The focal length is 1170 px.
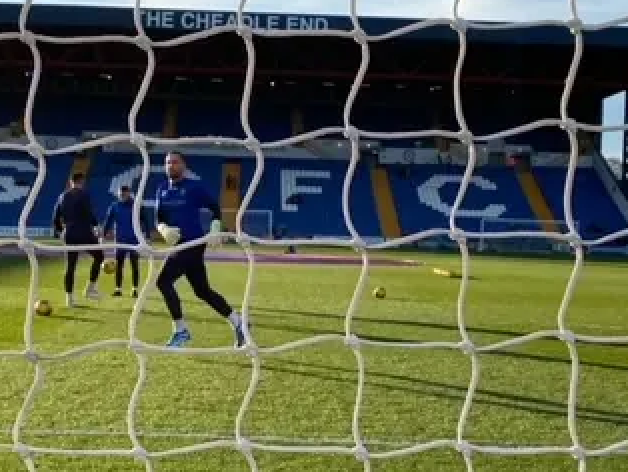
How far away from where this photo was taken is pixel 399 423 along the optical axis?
18.8 feet

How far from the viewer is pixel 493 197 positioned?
32.7 metres

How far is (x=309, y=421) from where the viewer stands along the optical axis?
5687 mm

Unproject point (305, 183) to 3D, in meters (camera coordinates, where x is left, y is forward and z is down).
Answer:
(0.26, 33.26, -1.50)

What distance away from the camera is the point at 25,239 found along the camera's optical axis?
251cm

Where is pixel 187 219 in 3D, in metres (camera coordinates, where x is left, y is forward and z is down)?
(0.84, 7.74, -0.11)

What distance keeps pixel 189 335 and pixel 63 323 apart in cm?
156

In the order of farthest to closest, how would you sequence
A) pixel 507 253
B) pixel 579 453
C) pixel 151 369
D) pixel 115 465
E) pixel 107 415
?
pixel 507 253, pixel 151 369, pixel 107 415, pixel 115 465, pixel 579 453

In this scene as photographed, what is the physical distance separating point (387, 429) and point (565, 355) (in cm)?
303

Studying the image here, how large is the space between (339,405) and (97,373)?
1.61 meters

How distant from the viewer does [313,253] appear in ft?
94.2

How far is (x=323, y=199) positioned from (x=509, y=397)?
2608cm

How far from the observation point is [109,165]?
30530 mm

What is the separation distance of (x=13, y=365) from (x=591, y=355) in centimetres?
402

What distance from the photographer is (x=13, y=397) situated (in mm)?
6042

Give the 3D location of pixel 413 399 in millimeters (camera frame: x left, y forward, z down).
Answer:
(-545, 6414, 897)

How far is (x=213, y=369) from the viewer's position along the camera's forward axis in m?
7.27

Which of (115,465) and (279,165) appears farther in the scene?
(279,165)

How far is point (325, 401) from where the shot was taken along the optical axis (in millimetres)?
6243

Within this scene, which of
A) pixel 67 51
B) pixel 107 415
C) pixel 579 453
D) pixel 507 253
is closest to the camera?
pixel 579 453

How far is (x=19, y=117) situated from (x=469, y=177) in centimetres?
2989

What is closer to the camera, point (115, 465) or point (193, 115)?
point (115, 465)

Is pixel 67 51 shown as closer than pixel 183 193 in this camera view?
No
